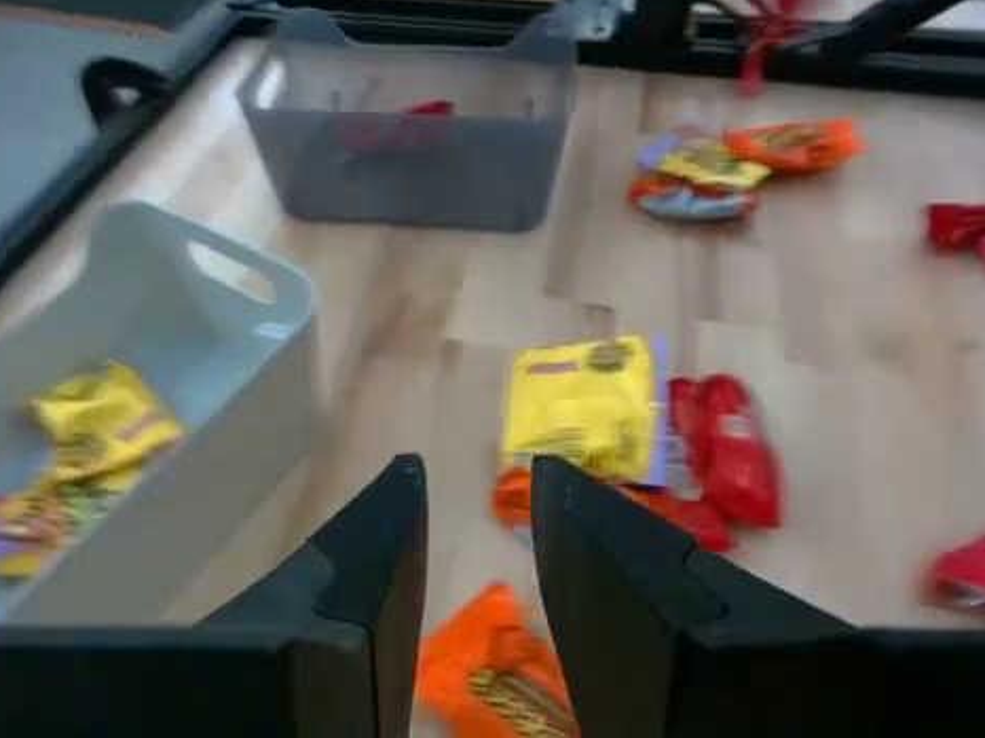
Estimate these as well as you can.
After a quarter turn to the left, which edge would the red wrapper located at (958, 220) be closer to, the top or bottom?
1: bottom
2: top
2

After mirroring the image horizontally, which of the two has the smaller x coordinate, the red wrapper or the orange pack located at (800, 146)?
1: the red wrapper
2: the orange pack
1

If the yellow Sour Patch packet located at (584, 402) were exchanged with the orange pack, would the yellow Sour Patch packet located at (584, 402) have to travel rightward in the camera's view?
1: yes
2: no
1

